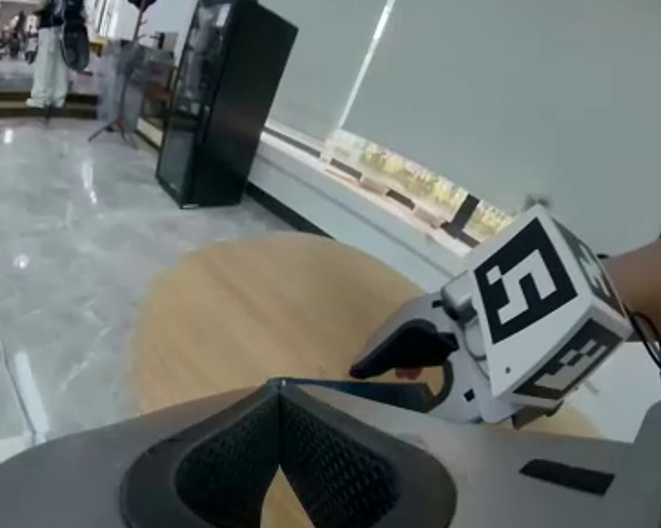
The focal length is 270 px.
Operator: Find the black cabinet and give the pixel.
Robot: column 219, row 97
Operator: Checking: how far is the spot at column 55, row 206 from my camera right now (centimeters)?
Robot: Somewhere near 79.1 centimetres.
